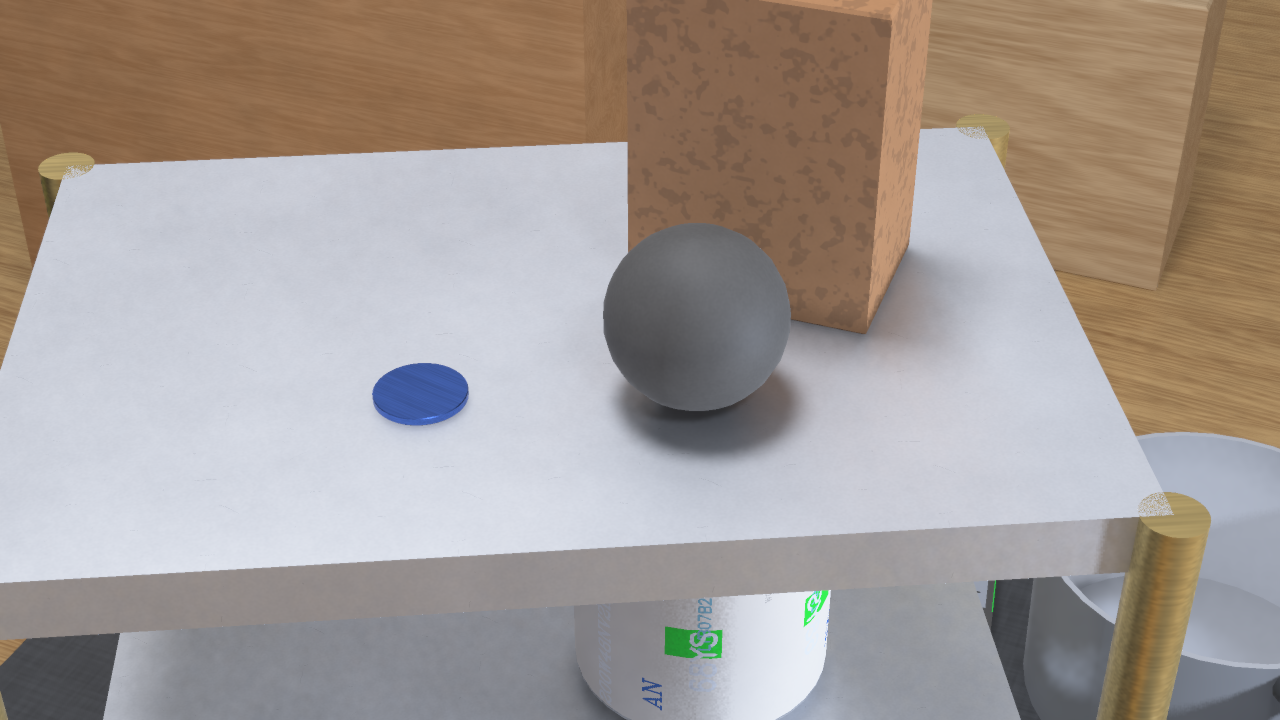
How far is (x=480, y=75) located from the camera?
178.0 centimetres

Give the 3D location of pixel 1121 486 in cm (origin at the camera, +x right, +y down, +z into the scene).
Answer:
(10.6, 2.8, 41.5)

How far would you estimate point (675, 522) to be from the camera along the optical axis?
1.329 feet

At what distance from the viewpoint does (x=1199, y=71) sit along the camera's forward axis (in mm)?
2284

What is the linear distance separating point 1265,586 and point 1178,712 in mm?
169

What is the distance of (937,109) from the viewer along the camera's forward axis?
241.6 cm

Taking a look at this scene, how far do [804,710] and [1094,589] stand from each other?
496mm

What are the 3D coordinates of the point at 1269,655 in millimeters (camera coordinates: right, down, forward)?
(320, 150, 961)

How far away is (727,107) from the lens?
17.33 inches

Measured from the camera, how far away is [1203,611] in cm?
98.7

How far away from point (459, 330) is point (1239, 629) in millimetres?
639

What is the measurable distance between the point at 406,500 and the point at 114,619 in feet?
0.22

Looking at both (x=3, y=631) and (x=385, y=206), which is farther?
(x=385, y=206)

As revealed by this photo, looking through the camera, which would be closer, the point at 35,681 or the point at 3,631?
the point at 3,631

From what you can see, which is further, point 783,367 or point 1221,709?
point 1221,709

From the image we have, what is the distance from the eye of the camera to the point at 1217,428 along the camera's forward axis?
2202 mm

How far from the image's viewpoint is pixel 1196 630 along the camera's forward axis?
3.201ft
